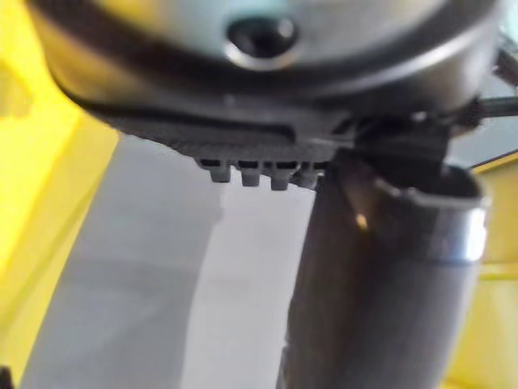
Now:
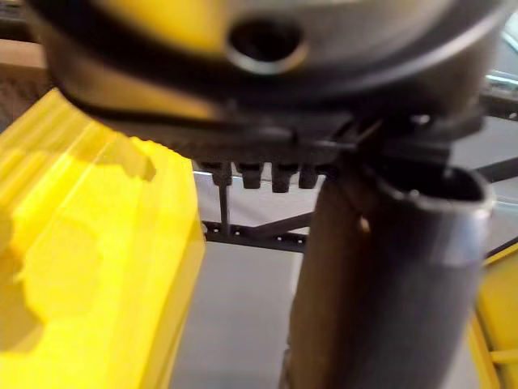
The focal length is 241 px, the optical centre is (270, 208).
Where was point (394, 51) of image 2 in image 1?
moved
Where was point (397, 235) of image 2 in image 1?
on the gripper
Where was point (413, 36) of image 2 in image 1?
moved
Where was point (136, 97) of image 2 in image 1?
moved
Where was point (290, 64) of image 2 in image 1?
moved
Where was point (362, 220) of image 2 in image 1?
on the gripper
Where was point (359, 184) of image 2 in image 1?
on the gripper
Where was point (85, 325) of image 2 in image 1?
out of view
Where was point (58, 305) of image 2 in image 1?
out of view
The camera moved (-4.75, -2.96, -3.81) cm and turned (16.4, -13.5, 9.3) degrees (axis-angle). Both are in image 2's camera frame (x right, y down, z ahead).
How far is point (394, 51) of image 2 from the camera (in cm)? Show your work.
In image 1: it moved, so can't triangulate
Depth ≈ 4.6 cm
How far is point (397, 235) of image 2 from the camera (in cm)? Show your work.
In image 1: it moves with the camera, so can't triangulate
Depth ≈ 4.5 cm
